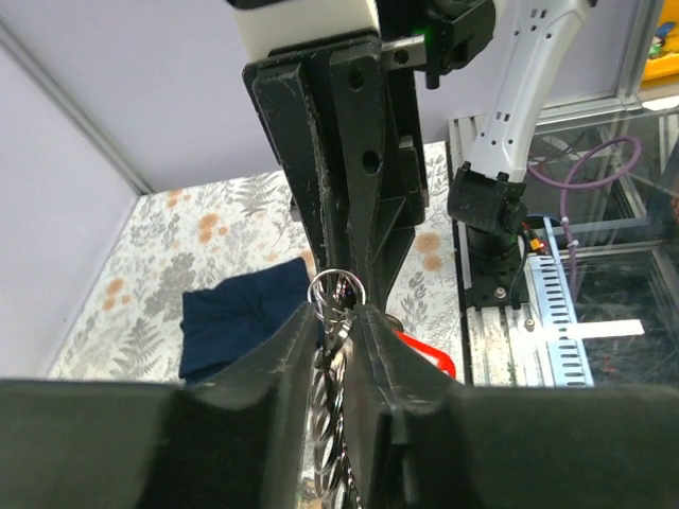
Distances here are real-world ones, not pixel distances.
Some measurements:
### The spot at x=181, y=133 and the spot at x=324, y=41: distance? Roughly is fine. Reply in plain English.
I get 81 cm.

### Would you say the spot at x=376, y=354 sits under 4 cm away from the camera? Yes or no?
no

### Guess how far the spot at x=366, y=175 is from the lens. Roughly is fine. Reply in plain English.
The spot at x=366, y=175 sits about 17 cm away.

